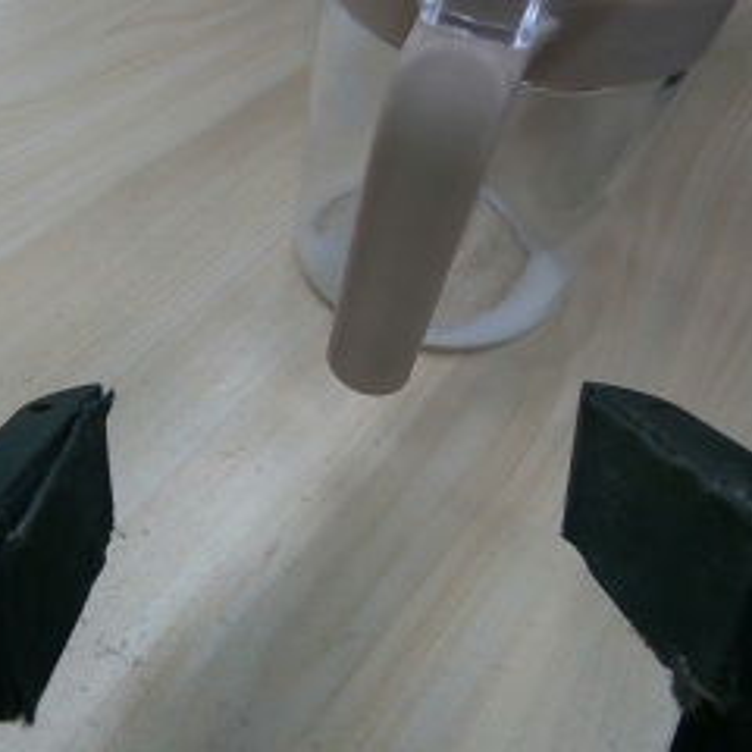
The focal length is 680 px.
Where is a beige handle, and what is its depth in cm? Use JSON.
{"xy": [455, 70], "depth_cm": 9.8}
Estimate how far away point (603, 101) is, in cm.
12.3
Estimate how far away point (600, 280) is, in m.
0.202
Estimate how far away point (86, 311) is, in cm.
17.7
